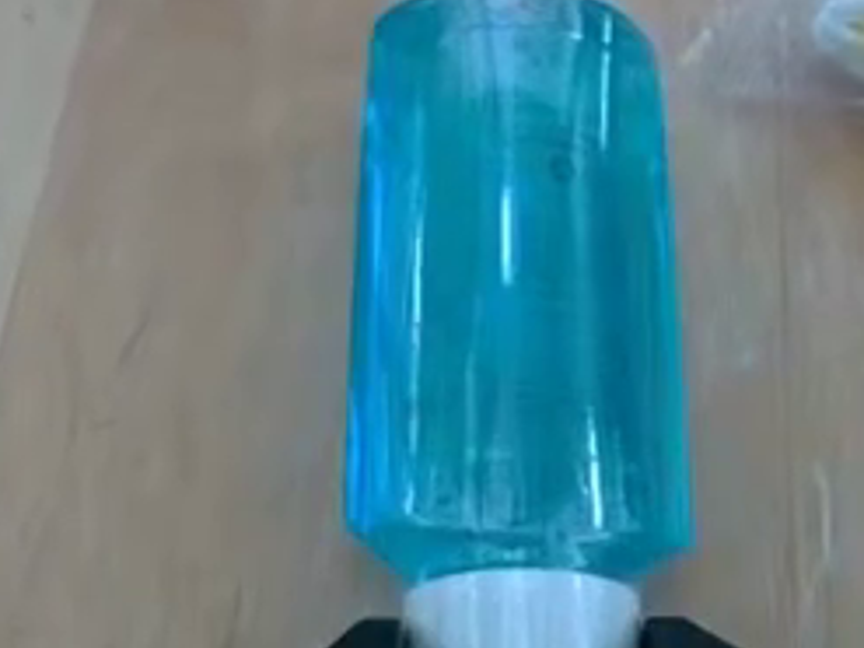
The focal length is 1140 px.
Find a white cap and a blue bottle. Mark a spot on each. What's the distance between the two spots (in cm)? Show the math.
White cap: pixel (522, 635), depth ≈ 9.9 cm
Blue bottle: pixel (515, 366), depth ≈ 10.5 cm
Difference in the image plane ≈ 2.4 cm
Depth difference = 10.5 - 9.9 = 0.6 cm
Distance = √(difference in the image plane² + depth difference²) = √(2.4² + 0.6²) = 2.5 cm
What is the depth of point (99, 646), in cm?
12.1
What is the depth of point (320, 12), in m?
0.151
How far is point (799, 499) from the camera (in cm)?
12.7
